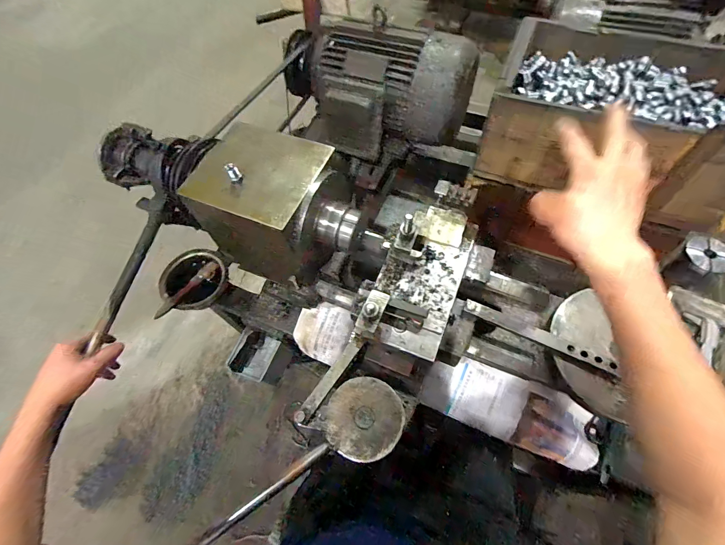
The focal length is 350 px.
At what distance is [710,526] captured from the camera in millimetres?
237

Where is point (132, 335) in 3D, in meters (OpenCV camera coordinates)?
(-0.869, 0.236, 1.310)

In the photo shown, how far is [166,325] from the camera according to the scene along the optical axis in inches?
54.06

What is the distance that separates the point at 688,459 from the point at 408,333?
0.921ft

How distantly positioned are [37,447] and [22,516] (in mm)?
68

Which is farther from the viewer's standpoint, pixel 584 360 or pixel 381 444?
pixel 584 360

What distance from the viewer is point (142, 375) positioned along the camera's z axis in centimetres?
133.1

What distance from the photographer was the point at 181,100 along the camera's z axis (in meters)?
0.870

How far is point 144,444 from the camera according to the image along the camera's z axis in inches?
49.19

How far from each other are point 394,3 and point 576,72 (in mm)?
929

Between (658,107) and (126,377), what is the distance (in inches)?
64.99

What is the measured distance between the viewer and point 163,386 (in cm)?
135.0

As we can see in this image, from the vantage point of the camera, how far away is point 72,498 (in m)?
1.109

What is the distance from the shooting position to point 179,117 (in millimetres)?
867

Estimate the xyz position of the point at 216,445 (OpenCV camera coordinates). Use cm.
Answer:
(-53.8, 63.7, 128.5)

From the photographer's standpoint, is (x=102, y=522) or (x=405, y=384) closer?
(x=405, y=384)

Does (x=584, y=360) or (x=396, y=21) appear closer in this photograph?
(x=584, y=360)

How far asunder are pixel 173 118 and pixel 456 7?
3.199ft

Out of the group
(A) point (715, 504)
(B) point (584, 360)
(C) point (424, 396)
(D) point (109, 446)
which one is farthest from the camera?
(D) point (109, 446)

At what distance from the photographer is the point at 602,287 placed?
309 mm

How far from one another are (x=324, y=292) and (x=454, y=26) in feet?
3.710

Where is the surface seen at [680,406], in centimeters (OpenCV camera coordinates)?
(24.7, 10.4, 26.9)

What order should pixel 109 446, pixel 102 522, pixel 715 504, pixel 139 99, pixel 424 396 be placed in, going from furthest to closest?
pixel 109 446, pixel 102 522, pixel 139 99, pixel 424 396, pixel 715 504
